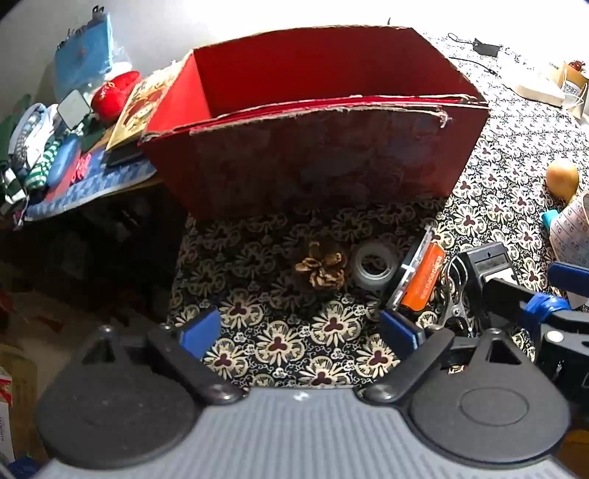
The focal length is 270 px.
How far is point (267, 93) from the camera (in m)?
0.33
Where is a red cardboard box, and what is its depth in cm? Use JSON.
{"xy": [281, 120], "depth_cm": 17.2}
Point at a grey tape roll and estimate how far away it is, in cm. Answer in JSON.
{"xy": [369, 282], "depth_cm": 22.5}
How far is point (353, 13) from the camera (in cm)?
47.5
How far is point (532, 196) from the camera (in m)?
0.26
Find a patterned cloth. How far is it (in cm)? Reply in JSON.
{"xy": [283, 335], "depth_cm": 22.7}
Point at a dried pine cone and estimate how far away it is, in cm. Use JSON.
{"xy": [324, 261], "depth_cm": 21.4}
